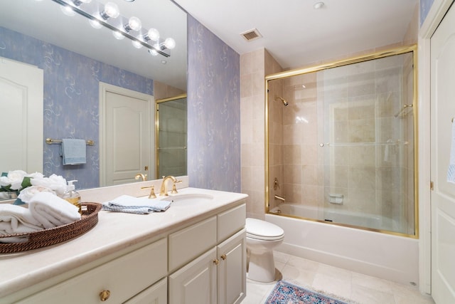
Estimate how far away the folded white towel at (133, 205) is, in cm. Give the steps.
Opposite edges: (103, 203), (167, 209)
Actual size ≈ 33.0 cm
Size in the image = √((167 - 103)² + (209 - 203)²) = 64 px
Focal length ≈ 210 px
Distance = focal length × actual size / size in the image = 210 × 33.0 / 64 = 108.3 cm
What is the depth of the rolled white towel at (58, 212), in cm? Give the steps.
Opposite edges: (28, 209), (78, 209)
Actual size ≈ 16.9 cm
Size in the image = 78 - 28 = 50 px
Distance = focal length × actual size / size in the image = 210 × 16.9 / 50 = 71.0 cm
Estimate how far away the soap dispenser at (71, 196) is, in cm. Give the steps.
Opposite edges: (73, 179), (80, 214)
Actual size ≈ 15.8 cm
Size in the image = √((80 - 73)² + (214 - 179)²) = 36 px
Distance = focal length × actual size / size in the image = 210 × 15.8 / 36 = 92.2 cm
